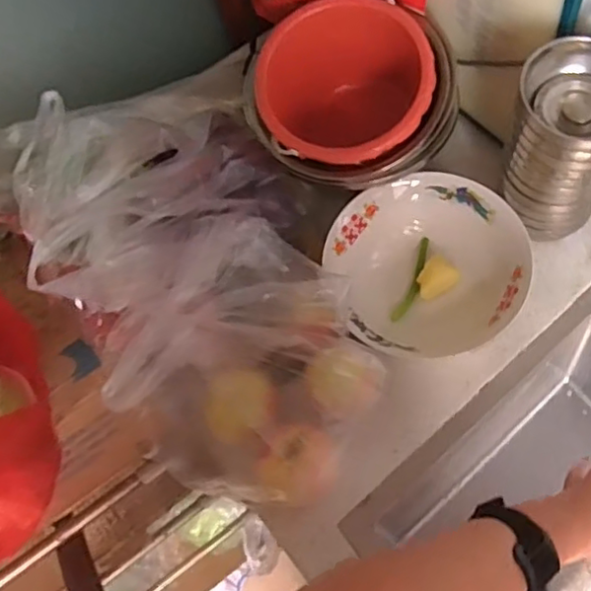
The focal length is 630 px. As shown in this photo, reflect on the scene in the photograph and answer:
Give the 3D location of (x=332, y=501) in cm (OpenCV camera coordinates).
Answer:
(4.7, 21.0, 65.8)

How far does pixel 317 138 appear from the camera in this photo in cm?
81.6

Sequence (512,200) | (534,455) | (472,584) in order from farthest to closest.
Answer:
(534,455), (512,200), (472,584)

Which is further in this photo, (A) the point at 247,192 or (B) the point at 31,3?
(B) the point at 31,3

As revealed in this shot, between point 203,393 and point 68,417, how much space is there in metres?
0.148

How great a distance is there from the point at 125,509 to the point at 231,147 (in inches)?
18.16

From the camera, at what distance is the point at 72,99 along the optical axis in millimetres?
1028

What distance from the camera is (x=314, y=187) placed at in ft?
2.673

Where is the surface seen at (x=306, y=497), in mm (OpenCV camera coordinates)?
(19, 192, 617)

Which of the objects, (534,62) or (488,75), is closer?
(534,62)

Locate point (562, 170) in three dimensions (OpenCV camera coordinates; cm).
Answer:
(27.7, -12.9, 59.9)

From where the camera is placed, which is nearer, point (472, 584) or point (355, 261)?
point (472, 584)

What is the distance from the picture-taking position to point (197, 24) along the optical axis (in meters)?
1.085

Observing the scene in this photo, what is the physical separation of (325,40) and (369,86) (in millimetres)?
88

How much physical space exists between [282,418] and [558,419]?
414 mm

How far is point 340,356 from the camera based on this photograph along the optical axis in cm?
61.2

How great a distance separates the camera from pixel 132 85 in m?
1.084

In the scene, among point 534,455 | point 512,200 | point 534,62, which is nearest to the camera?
point 534,62

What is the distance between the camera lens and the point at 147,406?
0.617 m

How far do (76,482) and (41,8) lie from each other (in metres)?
0.626

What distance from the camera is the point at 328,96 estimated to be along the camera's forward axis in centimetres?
77.8

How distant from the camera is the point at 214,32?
1110mm

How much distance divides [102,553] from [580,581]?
577mm
